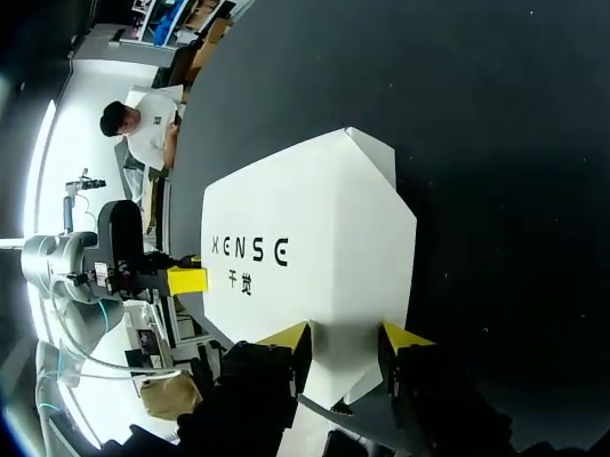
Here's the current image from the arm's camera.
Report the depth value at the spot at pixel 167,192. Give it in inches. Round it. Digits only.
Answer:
48
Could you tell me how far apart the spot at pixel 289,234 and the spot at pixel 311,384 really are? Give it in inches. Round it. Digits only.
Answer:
3
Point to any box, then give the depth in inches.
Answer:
313,248, 4 inches
